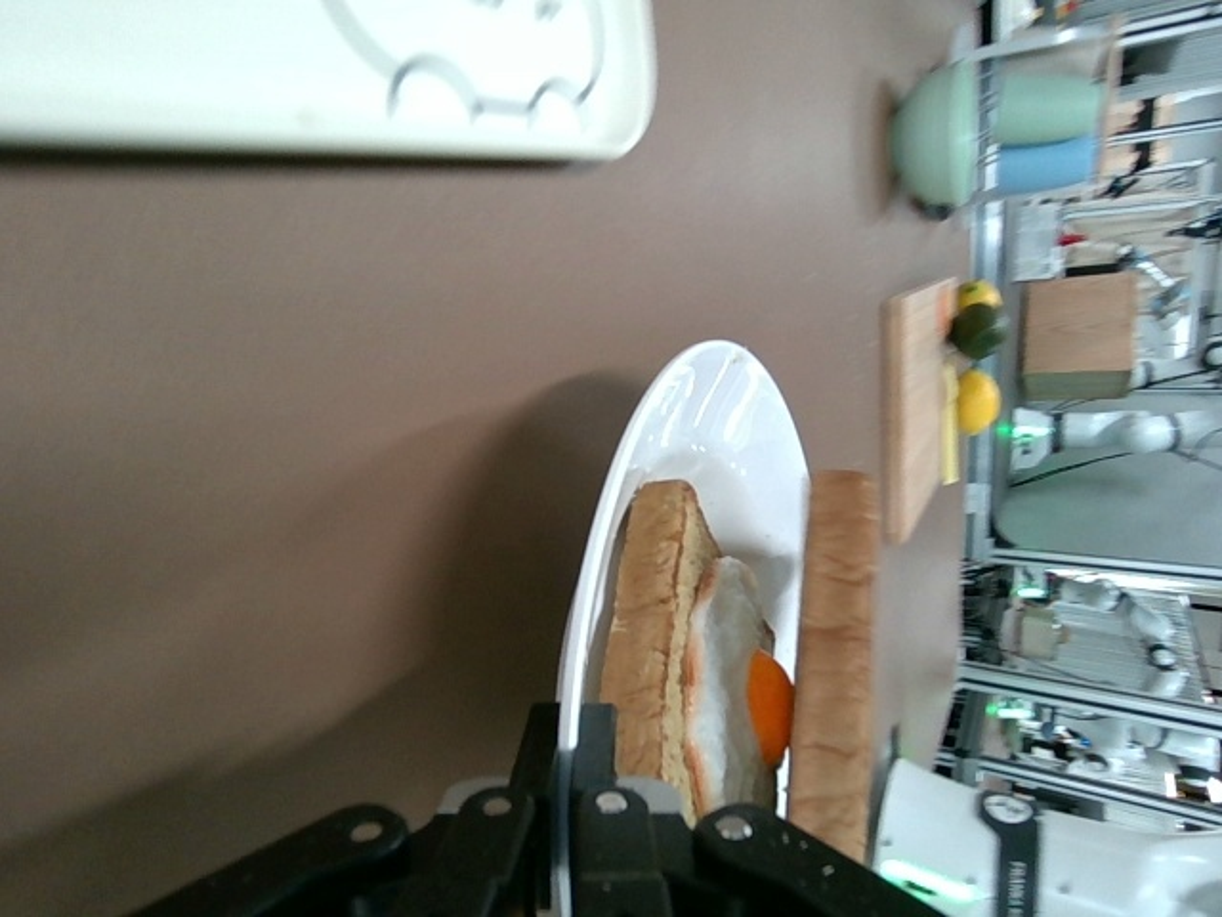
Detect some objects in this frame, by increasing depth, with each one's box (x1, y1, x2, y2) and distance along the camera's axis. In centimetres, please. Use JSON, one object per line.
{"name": "bread slice", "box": [684, 558, 777, 816], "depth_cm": 18.3}
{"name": "bread slice", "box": [600, 480, 720, 820], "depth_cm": 19.1}
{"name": "white tray", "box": [0, 0, 655, 160], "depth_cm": 20.5}
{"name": "light green bowl", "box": [890, 63, 978, 206], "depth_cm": 62.2}
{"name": "wooden cutting board", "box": [884, 279, 959, 543], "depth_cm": 72.3}
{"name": "green avocado", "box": [949, 304, 1008, 359], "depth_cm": 87.9}
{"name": "blue cup", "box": [997, 136, 1098, 197], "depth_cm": 90.9}
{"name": "yellow lemon", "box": [959, 279, 1002, 311], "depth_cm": 92.1}
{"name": "yellow lemon", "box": [957, 369, 1001, 436], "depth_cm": 97.3}
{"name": "cardboard box", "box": [1022, 271, 1138, 401], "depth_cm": 255.9}

